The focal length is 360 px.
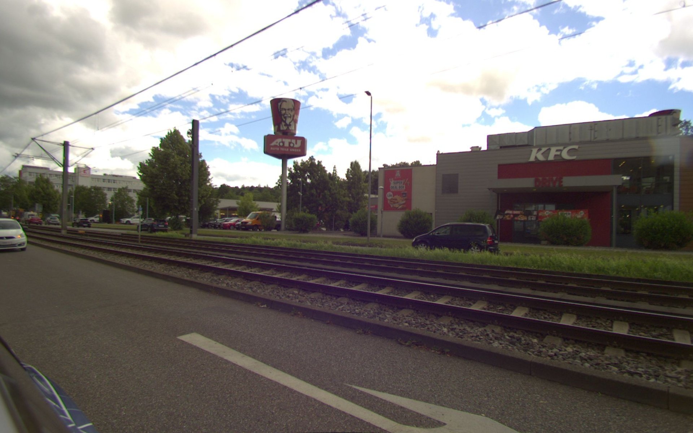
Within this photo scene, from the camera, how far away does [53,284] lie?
8717mm

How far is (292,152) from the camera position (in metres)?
39.8

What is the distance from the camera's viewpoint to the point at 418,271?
10998mm

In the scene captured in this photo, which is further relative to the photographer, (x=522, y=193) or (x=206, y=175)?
(x=206, y=175)

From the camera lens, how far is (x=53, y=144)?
28.5 meters

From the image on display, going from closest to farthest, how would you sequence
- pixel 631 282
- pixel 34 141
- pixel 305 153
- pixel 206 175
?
pixel 631 282
pixel 34 141
pixel 305 153
pixel 206 175

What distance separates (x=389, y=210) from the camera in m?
36.1

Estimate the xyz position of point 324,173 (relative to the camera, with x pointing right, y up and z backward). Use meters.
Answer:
(-2.08, 5.11, -44.57)

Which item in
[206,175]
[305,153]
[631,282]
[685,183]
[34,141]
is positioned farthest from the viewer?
[206,175]

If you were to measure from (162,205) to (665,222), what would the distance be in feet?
148

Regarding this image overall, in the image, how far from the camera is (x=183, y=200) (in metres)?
41.6

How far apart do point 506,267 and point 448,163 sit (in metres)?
24.2

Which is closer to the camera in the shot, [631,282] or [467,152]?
[631,282]

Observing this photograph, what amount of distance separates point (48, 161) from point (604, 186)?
4106cm

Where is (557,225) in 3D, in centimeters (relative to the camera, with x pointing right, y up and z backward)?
(1346, -63, -2241)

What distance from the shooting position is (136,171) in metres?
41.8

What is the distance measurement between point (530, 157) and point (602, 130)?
5620mm

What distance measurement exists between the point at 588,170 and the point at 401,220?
14.7 meters

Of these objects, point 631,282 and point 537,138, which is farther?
point 537,138

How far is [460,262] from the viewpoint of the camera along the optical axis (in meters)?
11.6

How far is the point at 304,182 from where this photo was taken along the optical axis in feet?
135

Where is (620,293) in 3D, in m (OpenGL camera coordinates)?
(5.32, -1.45, -6.86)

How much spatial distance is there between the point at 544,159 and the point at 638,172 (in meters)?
11.9
